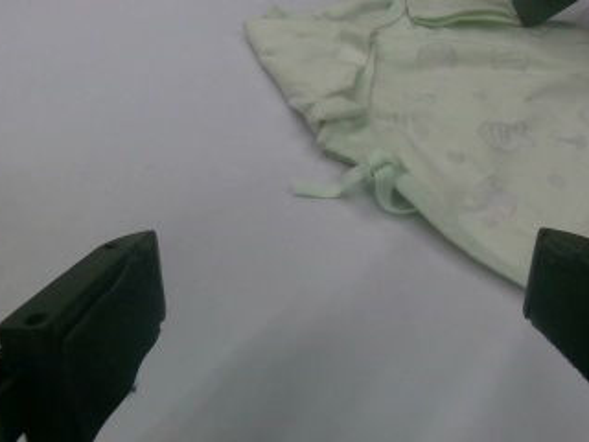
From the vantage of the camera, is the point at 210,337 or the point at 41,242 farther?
the point at 41,242

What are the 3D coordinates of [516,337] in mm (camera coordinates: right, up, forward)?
(79, -41, 139)

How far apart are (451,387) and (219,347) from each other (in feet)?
0.257

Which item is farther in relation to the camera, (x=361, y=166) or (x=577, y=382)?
(x=361, y=166)

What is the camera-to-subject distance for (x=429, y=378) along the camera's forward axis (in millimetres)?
131

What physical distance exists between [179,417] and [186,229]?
0.072 metres

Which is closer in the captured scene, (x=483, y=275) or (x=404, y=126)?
(x=483, y=275)

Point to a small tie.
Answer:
(346, 181)

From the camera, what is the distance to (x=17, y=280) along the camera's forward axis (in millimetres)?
152

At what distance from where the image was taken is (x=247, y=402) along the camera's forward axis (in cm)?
12.6

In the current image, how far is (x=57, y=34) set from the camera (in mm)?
258

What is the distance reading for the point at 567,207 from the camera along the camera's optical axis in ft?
0.567

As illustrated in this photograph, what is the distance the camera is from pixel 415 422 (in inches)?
4.83

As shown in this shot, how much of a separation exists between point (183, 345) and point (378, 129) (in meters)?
0.133

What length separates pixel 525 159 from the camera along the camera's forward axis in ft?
0.621

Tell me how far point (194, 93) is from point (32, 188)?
0.093 m

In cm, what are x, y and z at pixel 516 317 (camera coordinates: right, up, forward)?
(8.1, -3.5, 14.3)

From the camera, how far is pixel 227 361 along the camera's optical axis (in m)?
0.134
